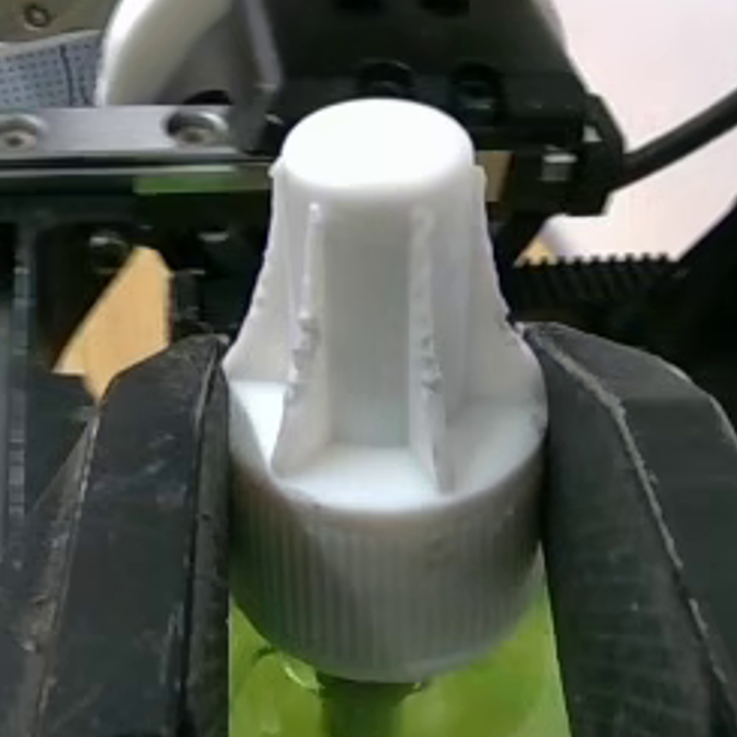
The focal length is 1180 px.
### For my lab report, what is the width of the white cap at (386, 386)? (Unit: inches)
0.9 inches

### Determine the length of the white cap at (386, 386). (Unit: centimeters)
4.4 centimeters

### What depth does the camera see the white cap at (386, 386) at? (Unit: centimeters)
8.4 centimeters

